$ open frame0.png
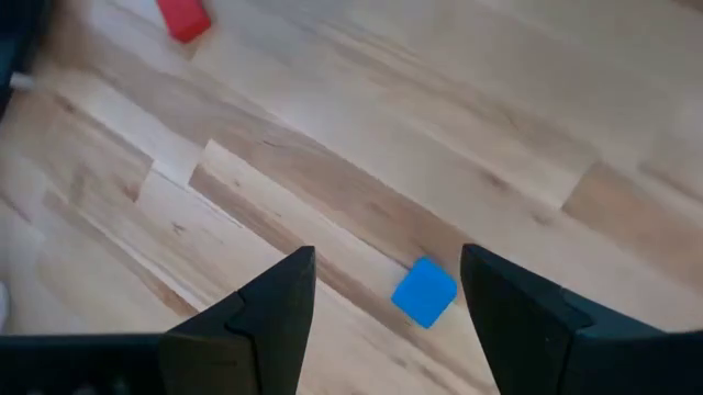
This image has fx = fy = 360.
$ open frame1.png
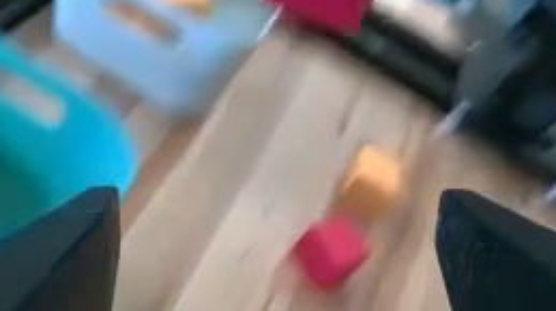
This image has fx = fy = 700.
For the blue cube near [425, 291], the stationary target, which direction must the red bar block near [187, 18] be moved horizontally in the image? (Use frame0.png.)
Right
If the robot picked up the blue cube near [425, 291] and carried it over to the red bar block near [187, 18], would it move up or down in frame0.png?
Up
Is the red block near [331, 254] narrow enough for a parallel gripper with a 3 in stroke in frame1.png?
Yes
